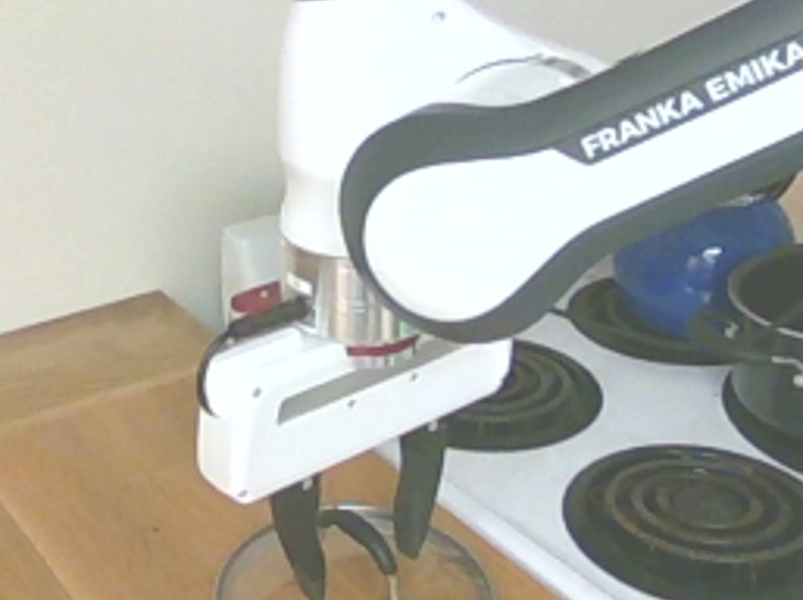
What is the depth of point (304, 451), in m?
0.648
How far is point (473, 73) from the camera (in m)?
0.571
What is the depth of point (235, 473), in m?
0.624
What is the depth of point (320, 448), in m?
0.654
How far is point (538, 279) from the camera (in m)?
0.478
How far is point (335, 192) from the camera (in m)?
0.599
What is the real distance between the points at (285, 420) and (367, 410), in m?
0.056
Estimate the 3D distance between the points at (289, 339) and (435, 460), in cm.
14.8
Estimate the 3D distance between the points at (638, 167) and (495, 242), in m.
0.059
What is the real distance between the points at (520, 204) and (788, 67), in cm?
10.3
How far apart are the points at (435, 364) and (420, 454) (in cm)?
6.1
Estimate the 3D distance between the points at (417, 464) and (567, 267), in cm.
27.2
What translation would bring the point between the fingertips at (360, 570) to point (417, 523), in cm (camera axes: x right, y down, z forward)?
3.3, -2.7, 0.1
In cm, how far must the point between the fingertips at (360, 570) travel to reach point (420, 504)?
5.2
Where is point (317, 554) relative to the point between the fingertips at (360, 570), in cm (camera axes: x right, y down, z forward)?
-2.8, -1.9, -4.4
